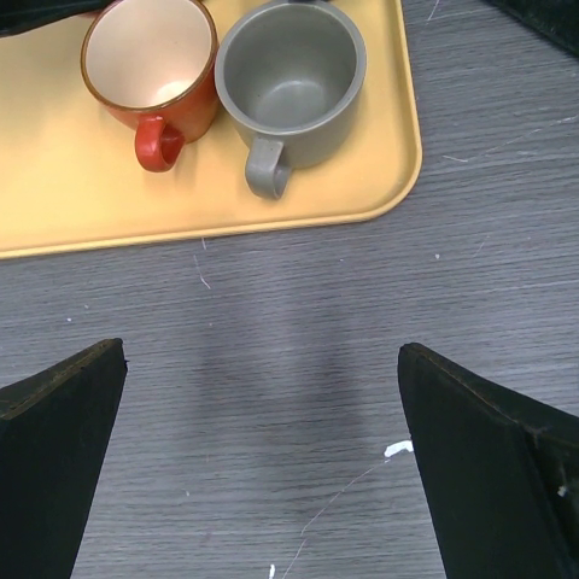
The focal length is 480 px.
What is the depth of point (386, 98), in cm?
25.3
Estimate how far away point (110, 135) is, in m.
0.270
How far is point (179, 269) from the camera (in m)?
0.253
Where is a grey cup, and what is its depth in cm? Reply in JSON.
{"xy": [290, 71], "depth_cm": 24.4}
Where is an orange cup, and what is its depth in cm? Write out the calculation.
Location: (147, 59)
Opposite edges: (87, 86), (214, 86)
Span in the image = 214 - 87 = 127 px
True span ≈ 5.8 cm
Distance = focal length × true span / span in the image = 480 × 5.8 / 127 = 21.9 cm
